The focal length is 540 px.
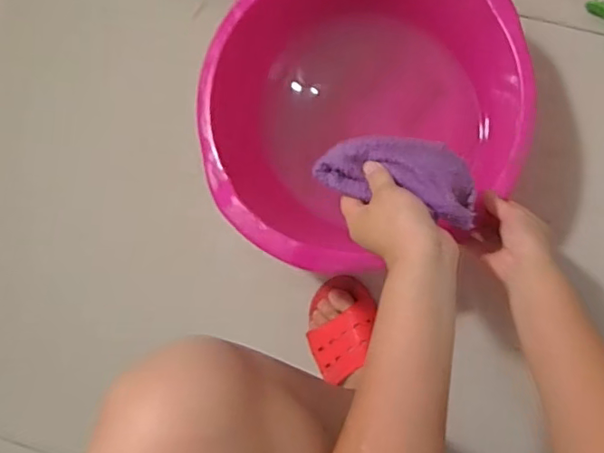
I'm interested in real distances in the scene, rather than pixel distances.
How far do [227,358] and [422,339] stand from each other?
132mm

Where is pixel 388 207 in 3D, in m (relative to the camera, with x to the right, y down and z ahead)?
(0.070, -0.016, 0.430)

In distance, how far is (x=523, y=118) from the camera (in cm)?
58.5

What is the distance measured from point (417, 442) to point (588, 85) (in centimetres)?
65.0

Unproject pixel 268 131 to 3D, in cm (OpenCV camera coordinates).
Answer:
(-4.2, -13.3, 76.3)

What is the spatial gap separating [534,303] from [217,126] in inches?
16.73

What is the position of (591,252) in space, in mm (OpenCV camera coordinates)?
(445, 41, 779)

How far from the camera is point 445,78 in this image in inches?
29.62

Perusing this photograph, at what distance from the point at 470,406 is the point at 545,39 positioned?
0.57 meters

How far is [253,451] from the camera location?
0.35 meters

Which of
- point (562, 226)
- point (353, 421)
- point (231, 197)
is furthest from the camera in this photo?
point (562, 226)

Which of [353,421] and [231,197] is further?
[231,197]

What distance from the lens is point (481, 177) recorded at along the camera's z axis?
768 mm

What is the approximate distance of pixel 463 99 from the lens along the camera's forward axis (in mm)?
751

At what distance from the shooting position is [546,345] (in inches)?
17.38

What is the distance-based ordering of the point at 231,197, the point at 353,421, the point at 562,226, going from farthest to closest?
the point at 562,226 > the point at 231,197 > the point at 353,421

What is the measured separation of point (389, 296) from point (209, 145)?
0.36 meters

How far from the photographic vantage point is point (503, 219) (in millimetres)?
536

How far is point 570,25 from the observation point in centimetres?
76.6

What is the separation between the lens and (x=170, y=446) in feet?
1.11

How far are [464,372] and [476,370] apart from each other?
1.9 centimetres

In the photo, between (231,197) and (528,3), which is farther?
(528,3)
